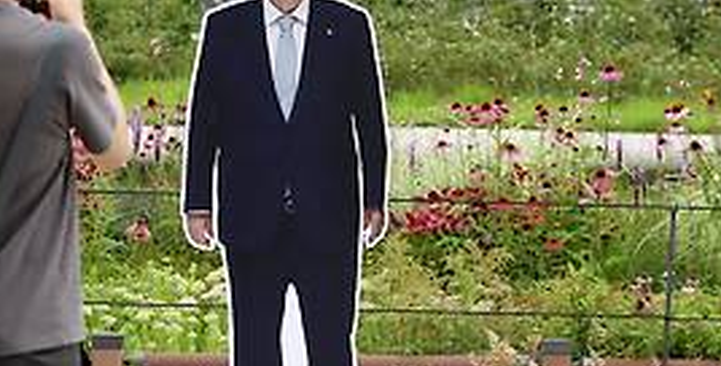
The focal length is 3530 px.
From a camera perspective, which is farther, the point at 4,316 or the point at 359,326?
the point at 359,326

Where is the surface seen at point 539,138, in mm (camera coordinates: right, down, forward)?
(747, -185, 14763)

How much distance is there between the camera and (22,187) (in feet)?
20.7

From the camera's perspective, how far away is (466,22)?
21.6 m

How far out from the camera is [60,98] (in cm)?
631

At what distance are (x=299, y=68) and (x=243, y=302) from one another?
701 millimetres

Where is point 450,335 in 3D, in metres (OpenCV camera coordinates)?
(0.31, 0.52, 12.06)

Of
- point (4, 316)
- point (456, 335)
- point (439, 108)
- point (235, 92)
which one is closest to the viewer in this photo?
point (4, 316)

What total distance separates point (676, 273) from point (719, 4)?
359 inches

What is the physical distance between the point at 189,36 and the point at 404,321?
939 cm

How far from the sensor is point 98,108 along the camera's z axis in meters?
6.34

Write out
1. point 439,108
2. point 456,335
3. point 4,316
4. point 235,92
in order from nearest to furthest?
point 4,316, point 235,92, point 456,335, point 439,108

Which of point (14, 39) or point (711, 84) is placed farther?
point (711, 84)

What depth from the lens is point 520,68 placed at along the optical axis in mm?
19715

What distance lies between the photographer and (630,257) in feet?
43.9

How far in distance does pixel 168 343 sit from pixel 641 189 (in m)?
2.59

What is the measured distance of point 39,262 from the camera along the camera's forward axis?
249 inches

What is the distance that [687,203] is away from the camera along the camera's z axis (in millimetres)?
13689

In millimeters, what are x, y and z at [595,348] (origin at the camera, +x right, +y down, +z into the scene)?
(790, 555, 11881)

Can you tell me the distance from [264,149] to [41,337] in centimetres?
364

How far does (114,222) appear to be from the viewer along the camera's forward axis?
46.6 ft

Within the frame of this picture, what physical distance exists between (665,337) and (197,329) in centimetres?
176

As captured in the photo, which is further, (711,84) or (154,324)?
(711,84)
